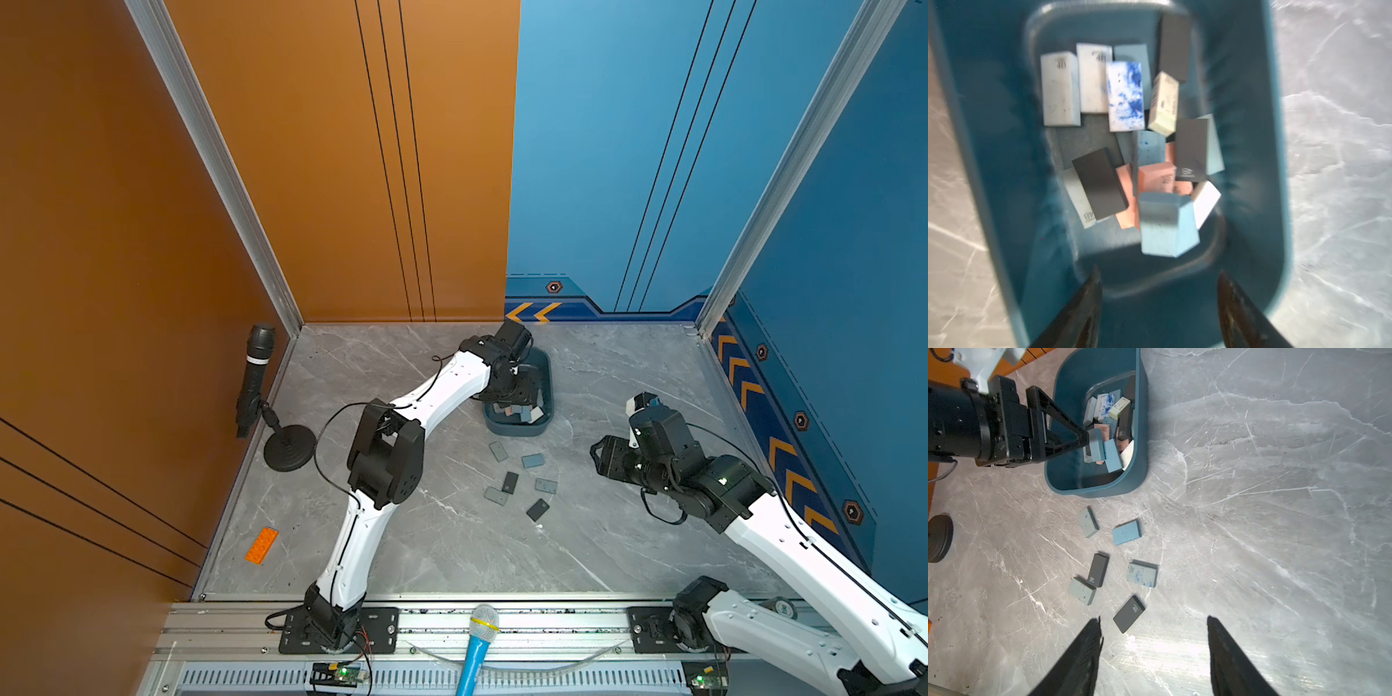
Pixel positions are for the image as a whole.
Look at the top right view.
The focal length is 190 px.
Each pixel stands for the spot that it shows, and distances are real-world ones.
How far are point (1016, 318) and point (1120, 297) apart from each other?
8.4 centimetres

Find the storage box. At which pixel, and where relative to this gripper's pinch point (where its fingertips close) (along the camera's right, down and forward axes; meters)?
(994, 151), offset (-0.083, -0.059, 0.001)

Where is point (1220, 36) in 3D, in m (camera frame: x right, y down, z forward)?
(0.045, -0.095, 0.141)

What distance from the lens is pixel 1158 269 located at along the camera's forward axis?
17.6 cm

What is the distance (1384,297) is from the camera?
258 millimetres

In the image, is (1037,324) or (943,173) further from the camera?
(943,173)

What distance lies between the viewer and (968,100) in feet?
0.283

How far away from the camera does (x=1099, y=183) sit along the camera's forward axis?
13.7 centimetres

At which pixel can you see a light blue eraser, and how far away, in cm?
(1168, 224), 12.3 cm

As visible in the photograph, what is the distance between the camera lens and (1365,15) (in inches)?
8.09

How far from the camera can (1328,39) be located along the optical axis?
19.8 centimetres

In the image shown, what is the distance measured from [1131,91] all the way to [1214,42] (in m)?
0.076

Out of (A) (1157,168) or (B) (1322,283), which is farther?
(B) (1322,283)

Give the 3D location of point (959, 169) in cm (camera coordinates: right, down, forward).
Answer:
(-14.2, -0.3, 13.9)

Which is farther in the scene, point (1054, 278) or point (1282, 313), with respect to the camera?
point (1282, 313)

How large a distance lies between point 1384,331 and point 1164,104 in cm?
40.8

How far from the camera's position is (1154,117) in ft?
0.440

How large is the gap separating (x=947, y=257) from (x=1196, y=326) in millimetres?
184

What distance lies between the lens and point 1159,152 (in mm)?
145
